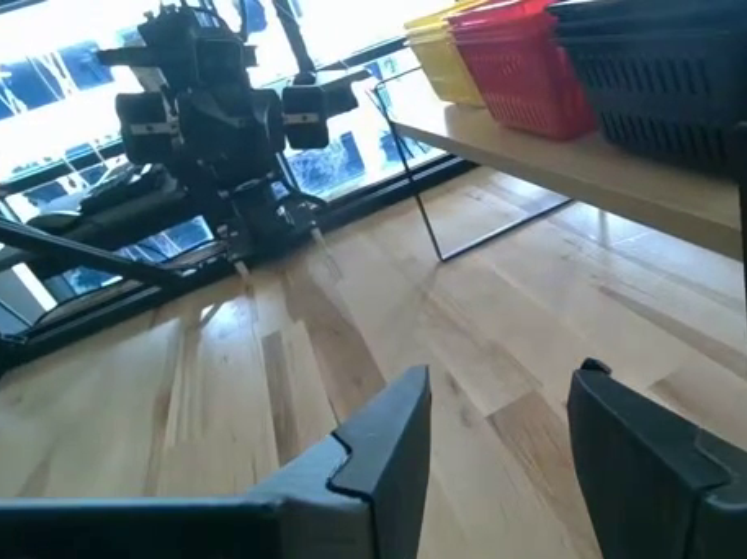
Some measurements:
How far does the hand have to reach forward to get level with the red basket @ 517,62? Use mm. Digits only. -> 198
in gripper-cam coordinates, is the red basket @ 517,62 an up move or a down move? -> up
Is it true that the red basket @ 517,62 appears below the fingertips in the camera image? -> no
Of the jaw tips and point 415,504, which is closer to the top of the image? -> the jaw tips
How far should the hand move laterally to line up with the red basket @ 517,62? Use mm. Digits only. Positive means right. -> 23
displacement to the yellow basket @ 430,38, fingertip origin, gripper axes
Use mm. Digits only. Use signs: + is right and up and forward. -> -28, 101, 380
